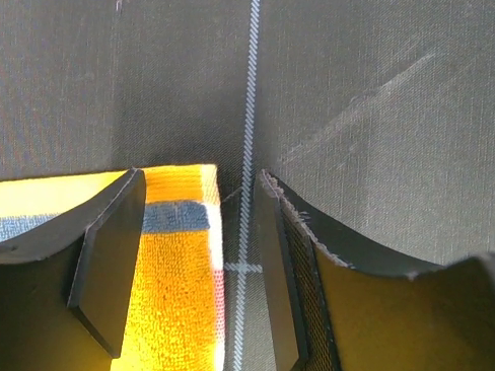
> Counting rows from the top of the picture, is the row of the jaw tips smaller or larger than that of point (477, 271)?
Smaller
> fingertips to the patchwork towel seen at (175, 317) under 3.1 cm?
No
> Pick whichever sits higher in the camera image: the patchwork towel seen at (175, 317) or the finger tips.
The finger tips
